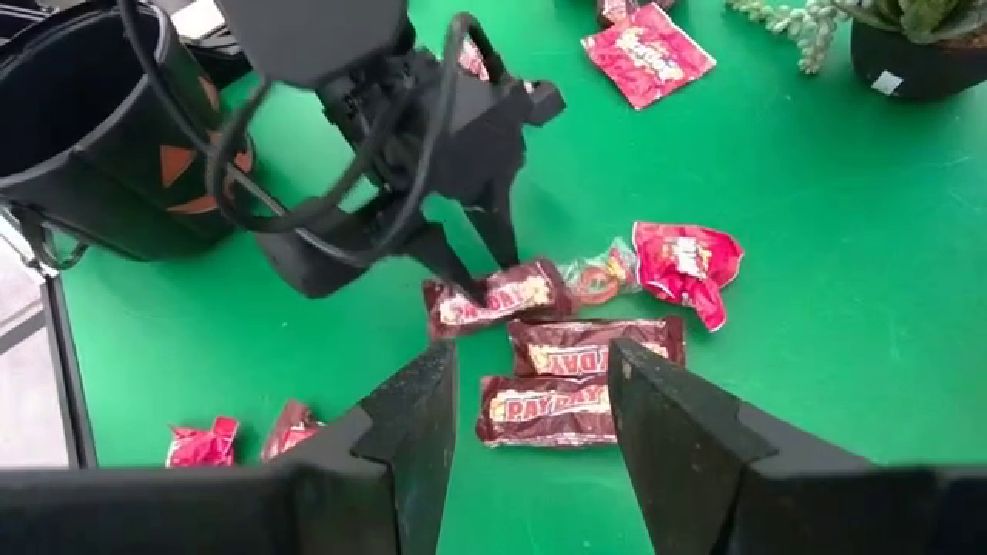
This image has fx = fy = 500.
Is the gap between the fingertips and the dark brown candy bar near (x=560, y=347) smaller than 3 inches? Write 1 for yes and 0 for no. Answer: 0
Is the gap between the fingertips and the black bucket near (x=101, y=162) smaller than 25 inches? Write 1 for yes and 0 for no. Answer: 1
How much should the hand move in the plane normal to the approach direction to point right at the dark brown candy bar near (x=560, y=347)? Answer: right 1.1 inches; down 3.4 inches
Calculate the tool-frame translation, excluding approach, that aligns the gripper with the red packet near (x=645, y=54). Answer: right 4.3 inches; up 3.2 inches
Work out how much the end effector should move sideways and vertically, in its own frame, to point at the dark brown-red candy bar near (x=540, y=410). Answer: right 0.6 inches; down 4.4 inches
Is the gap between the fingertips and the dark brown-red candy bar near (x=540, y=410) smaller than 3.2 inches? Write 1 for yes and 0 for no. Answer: 0
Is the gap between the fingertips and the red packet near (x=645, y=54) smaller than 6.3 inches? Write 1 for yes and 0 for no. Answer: 0
